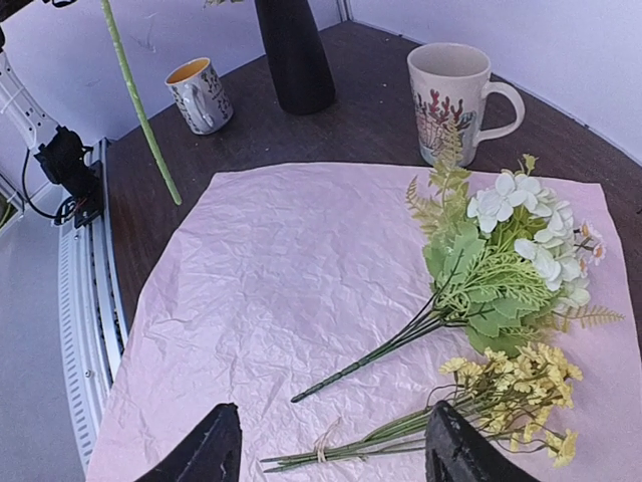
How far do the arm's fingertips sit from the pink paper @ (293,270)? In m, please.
0.27 meters.

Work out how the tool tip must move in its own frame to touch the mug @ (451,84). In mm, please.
Right 123 millimeters, up 107 millimeters, forward 274 millimeters.

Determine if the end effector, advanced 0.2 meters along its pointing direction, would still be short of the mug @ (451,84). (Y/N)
Y.

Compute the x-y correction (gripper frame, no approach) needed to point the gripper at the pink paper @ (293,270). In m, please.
Left 0.04 meters, down 0.09 meters.

